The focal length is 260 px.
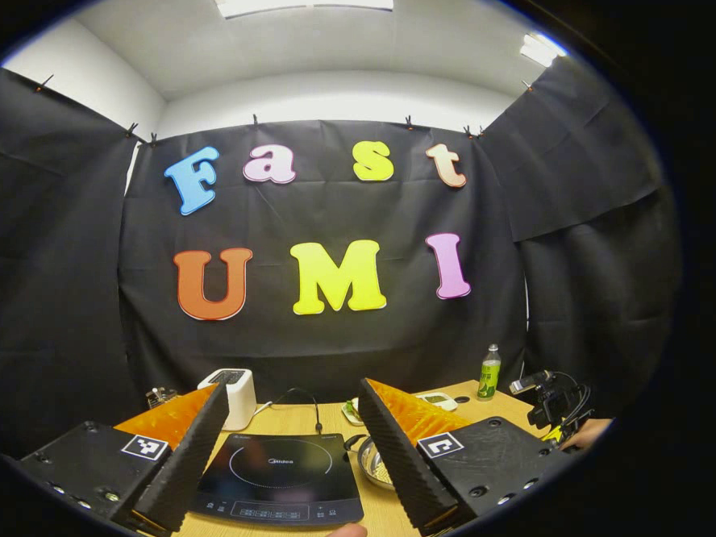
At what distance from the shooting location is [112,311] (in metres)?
0.64

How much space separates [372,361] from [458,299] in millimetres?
462

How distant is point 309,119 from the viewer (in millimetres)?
1184

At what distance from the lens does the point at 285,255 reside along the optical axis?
96.5 cm

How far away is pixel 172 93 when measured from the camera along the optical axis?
1472 millimetres

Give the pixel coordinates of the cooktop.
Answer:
[277,477]

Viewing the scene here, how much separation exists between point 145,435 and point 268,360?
2.887ft

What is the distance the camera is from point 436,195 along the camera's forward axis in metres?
1.13

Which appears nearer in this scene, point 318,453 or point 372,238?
point 318,453

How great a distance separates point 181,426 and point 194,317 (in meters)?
0.91

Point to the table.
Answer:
(381, 519)

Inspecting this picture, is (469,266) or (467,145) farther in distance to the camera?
(467,145)

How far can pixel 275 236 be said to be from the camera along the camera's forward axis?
0.97 metres

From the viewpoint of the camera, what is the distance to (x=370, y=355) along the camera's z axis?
0.92 m

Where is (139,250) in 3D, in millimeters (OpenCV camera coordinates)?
(-885, -94, 778)

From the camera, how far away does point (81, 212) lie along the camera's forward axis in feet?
1.73

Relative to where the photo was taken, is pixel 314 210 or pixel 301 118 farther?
pixel 301 118

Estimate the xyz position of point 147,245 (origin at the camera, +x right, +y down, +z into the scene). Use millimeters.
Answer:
(-853, -117, 798)

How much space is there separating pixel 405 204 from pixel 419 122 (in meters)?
0.88
